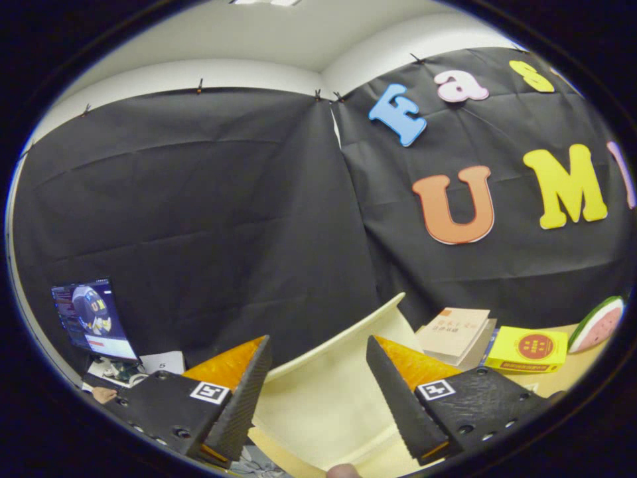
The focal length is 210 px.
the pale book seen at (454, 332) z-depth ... 43.8 cm
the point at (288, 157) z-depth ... 86.7 cm
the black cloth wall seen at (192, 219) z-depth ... 67.3 cm
